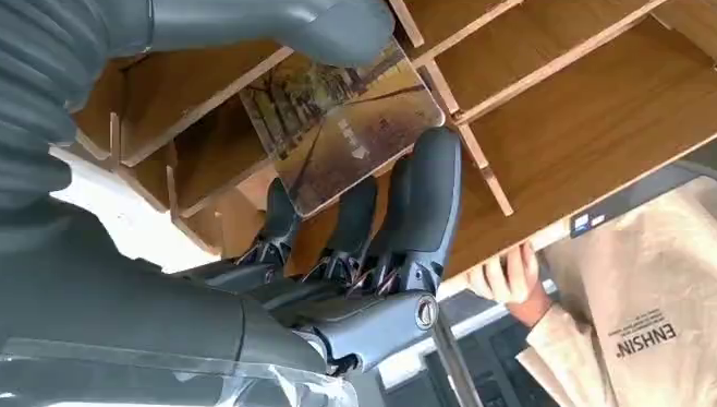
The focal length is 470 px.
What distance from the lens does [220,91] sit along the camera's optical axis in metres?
0.143

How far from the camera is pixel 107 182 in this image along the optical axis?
244mm

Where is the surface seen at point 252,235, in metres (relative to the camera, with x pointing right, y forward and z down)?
(-0.045, 0.205, 0.014)

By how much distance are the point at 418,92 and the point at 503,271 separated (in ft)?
1.370

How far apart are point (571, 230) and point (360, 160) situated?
0.485 m

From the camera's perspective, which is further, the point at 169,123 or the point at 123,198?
the point at 123,198

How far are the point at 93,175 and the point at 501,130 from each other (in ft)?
0.647

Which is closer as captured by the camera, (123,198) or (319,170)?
(319,170)

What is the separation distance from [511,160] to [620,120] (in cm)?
4.5

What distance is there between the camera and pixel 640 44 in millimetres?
187

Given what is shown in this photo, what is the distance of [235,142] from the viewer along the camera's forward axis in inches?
6.52

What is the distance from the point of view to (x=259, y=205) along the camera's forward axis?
0.721 feet

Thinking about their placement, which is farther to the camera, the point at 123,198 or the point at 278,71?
the point at 123,198

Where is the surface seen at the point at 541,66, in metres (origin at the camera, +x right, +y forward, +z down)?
(0.060, 0.150, -0.045)

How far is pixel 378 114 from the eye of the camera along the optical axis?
5.61 inches

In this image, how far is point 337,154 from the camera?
0.477 ft

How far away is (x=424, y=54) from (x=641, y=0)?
0.072 metres

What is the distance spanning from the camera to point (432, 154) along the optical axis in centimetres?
13.4

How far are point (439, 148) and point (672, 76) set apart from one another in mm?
112

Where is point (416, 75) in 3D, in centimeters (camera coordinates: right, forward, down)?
(1.8, 13.9, -3.8)

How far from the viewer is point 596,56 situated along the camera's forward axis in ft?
0.638
